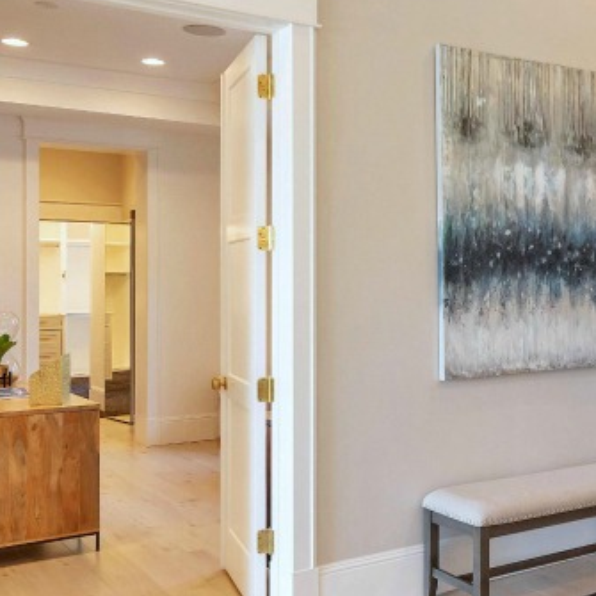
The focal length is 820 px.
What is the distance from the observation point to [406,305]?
3.53 metres

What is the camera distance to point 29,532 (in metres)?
3.98

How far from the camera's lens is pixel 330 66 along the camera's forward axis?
10.8 feet

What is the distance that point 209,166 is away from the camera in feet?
24.4

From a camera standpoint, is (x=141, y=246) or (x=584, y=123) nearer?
(x=584, y=123)

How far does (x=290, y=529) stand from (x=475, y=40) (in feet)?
7.50

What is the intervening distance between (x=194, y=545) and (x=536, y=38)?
3071 mm

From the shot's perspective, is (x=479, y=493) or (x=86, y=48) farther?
(x=86, y=48)

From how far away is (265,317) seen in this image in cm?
328

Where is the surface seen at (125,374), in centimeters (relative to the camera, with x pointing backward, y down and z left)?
(-913, 86, 195)

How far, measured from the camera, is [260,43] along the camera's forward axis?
3255 millimetres

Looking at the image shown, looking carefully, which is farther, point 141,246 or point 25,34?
point 141,246

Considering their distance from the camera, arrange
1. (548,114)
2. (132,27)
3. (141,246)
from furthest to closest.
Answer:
(141,246), (132,27), (548,114)

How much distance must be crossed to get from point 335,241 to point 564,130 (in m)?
1.43

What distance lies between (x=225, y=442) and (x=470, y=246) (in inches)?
56.0

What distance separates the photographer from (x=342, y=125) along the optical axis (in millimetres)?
3331

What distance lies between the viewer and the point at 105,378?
9.14m

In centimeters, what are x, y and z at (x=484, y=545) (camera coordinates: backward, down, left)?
(-330, 97, -73)

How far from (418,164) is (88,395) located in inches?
286

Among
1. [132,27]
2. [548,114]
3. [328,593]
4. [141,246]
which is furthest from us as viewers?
[141,246]

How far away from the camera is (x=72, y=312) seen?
1045 centimetres

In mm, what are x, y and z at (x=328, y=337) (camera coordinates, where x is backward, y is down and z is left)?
(-3310, 157, -119)

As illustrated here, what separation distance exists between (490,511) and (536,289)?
112 cm
